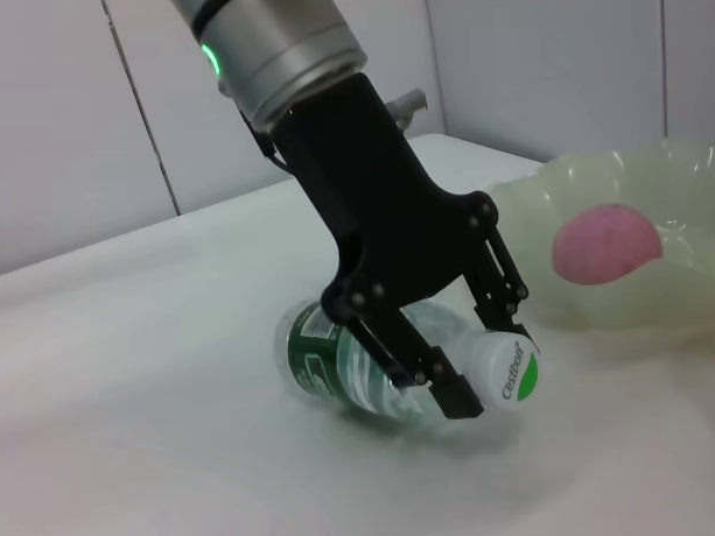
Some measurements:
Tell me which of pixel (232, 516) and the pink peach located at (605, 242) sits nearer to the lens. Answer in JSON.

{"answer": "pixel (232, 516)"}

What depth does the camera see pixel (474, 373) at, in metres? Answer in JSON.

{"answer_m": 0.296}

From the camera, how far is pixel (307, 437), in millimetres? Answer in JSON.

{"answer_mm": 402}

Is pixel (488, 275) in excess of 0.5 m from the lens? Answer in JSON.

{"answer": false}

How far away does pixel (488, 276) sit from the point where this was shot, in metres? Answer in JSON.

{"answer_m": 0.310}

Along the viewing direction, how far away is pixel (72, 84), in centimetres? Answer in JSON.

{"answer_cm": 75.0}

